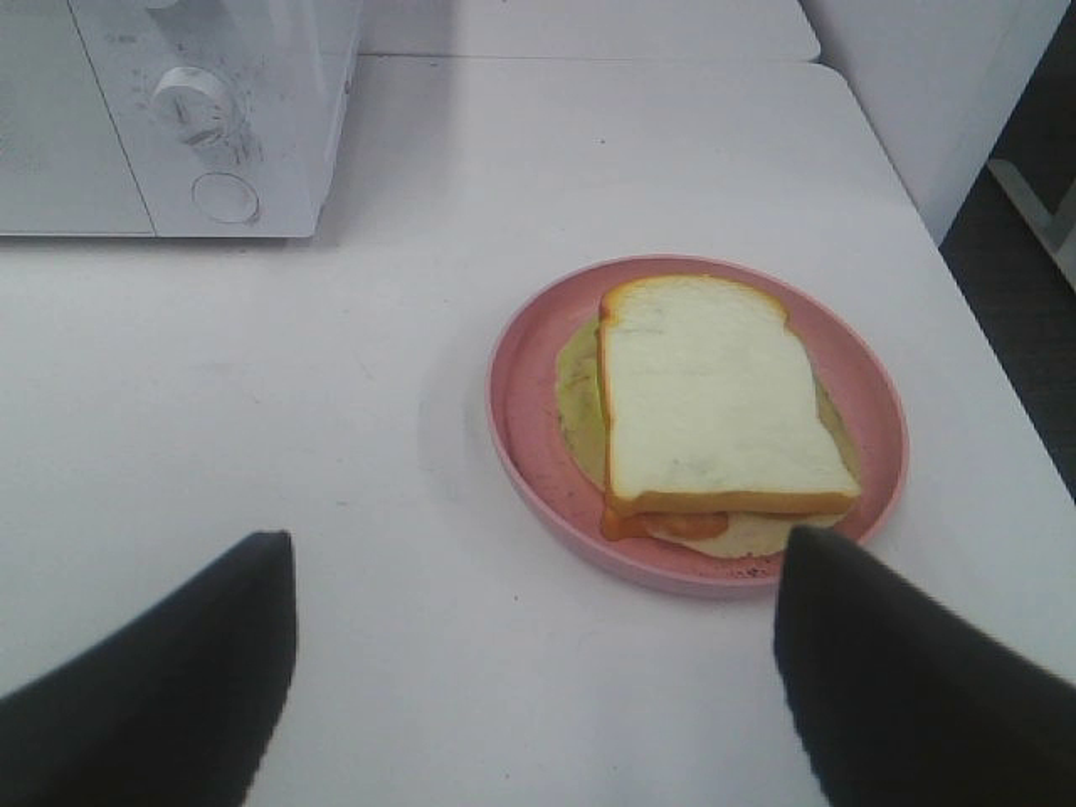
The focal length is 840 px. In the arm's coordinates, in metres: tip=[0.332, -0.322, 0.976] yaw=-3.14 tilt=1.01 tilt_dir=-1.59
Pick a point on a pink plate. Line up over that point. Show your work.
Pink plate: pixel (520, 422)
Where the gripper would land: below the image
Gap right in the image ≈ 0.009 m
Gap up in the image ≈ 0.197 m
Image right, in the arm's axes = (cos(yaw), sin(yaw)) = (cos(-3.14), sin(-3.14)) = (-1.000, -0.002)
Image up, in the arm's axes = (-sin(yaw), cos(yaw)) = (0.002, -1.000)
Move = gap right · image right + gap up · image up = 0.009 · (-1.000, -0.002) + 0.197 · (0.002, -1.000) = (-0.009, -0.197) m
New position = tip + move = (0.332, -0.322) + (-0.009, -0.197) = (0.323, -0.519) m
Distance to move = √((-0.009)² + (-0.197)²) = 0.197 m
Lined up before the move (within 0.02 m)? 0.197 ≥ 0.02, so no
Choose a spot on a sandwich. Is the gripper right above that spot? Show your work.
Sandwich: pixel (715, 412)
Where the gripper would land: below the image
Gap right in the image ≈ 0.098 m
Gap up in the image ≈ 0.174 m
Image right, in the arm's axes = (cos(yaw), sin(yaw)) = (cos(-3.14), sin(-3.14)) = (-1.000, -0.002)
Image up, in the arm's axes = (-sin(yaw), cos(yaw)) = (0.002, -1.000)
Move = gap right · image right + gap up · image up = 0.098 · (-1.000, -0.002) + 0.174 · (0.002, -1.000) = (-0.098, -0.174) m
New position = tip + move = (0.332, -0.322) + (-0.098, -0.174) = (0.234, -0.496) m
Distance to move = √((-0.098)² + (-0.174)²) = 0.200 m
Lined up (within 0.02 m)? 0.200 ≥ 0.02, so no
